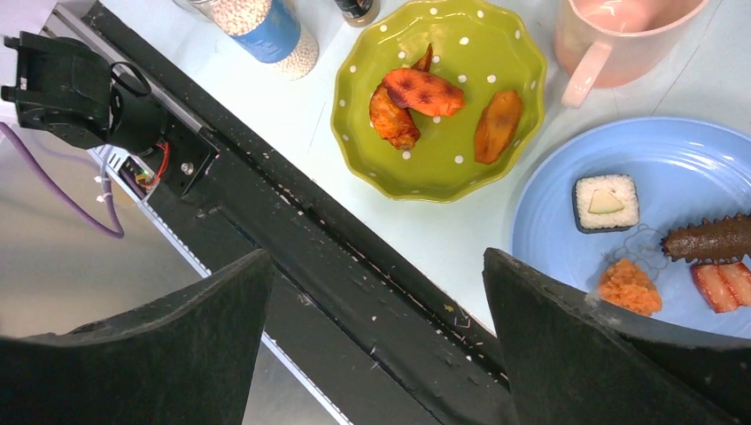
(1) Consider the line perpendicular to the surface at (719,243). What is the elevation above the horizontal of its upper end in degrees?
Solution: 76 degrees
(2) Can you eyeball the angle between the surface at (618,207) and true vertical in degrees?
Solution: 87 degrees
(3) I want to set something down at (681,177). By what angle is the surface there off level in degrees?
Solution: 7 degrees
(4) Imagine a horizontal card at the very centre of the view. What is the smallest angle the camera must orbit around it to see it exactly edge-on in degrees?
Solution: 69 degrees
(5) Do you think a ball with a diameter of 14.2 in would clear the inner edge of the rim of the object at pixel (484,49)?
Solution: no
